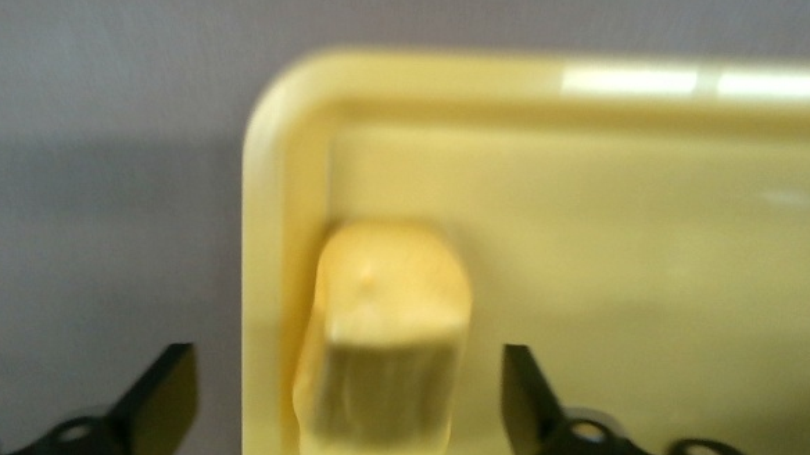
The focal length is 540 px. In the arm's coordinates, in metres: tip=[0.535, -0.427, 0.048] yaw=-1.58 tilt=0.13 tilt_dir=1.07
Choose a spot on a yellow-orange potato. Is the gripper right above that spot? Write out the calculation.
Yellow-orange potato: at (380, 354)
Going straight down, the gripper lands at: (363, 353)
Error right in the picture ≈ 0.006 m
Error up in the picture ≈ -0.001 m
Picture right, in the arm's axes = (cos(yaw), sin(yaw)) = (cos(-1.58), sin(-1.58)) = (-0.009, -1.000)
Picture up, in the arm's axes = (-sin(yaw), cos(yaw)) = (1.000, -0.009)
Move = error right × picture right + error up × picture up = 0.006 × (-0.009, -1.000) + (-0.001) × (1.000, -0.009) = (-0.001, -0.006) m
New position = tip + move = (0.535, -0.427) + (-0.001, -0.006) = (0.534, -0.433) m
Distance to move = √((-0.001)² + (-0.006)²) = 0.006 m
Lined up (within 0.02 m)? 0.006 < 0.02, so yes
